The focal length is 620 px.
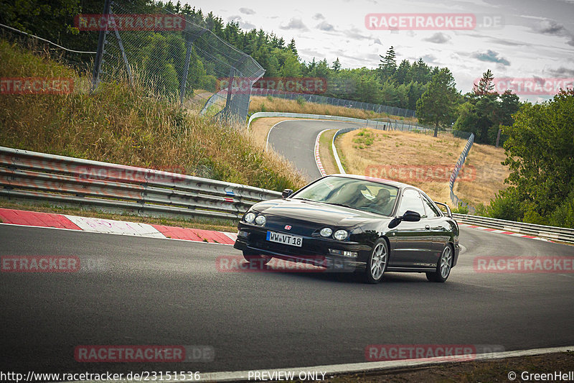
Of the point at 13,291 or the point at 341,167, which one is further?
the point at 341,167

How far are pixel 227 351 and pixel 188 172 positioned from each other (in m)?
10.6

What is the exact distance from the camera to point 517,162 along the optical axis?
56.5m

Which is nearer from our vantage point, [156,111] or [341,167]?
[156,111]

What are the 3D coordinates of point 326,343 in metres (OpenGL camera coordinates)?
(0.33, -1.27, -5.16)

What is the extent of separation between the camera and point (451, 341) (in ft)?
19.5

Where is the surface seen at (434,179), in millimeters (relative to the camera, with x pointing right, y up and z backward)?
(13660, 1130, -57094)

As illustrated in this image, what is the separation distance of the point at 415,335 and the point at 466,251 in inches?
622

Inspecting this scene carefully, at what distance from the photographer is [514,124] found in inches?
2255

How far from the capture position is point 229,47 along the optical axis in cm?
1716

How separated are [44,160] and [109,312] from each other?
20.7 ft

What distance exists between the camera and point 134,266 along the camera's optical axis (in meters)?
7.30

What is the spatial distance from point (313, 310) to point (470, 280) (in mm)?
6143

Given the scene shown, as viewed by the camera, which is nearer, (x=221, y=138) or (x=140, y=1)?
(x=221, y=138)

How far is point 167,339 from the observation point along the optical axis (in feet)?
14.9

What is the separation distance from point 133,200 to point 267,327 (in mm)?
7249

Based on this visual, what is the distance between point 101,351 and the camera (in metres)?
4.09

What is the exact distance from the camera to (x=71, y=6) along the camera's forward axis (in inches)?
877

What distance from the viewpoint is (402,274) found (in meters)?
11.5

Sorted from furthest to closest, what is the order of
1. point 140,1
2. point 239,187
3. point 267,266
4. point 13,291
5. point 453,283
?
1. point 140,1
2. point 239,187
3. point 453,283
4. point 267,266
5. point 13,291

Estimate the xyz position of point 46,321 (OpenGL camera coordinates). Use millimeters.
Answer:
(-1794, -970, -4605)

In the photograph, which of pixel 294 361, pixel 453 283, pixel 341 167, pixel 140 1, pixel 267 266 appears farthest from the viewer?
pixel 341 167

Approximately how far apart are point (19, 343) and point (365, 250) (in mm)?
5093
